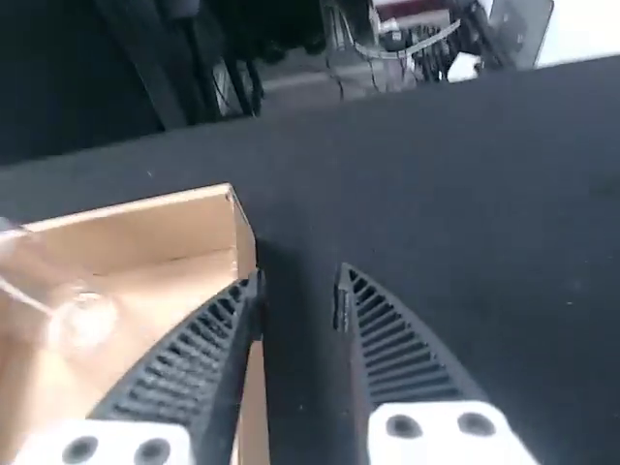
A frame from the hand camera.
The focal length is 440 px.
Estimate the true distance between pixel <440, 220> and pixel <560, 295>. I need it in millimetres. Leave out the unit. -> 70
What depth would a depth sensor at the camera report for pixel <589, 170>, in millimetres? Leave out the unit. -> 251
Camera-to-pixel <211, 358> range, in millimetres? Leave out the unit. -> 99
How much farther from the viewer is pixel <440, 220> than pixel <560, 295>, in millimetres? Leave out the unit. -> 36
Along the viewing direction, how far away is pixel <187, 183>, in millimetres? Leave out the unit. -> 303
How far is pixel <94, 444> from me, looking through this camera, in millimetres? Leave out the unit. -> 76
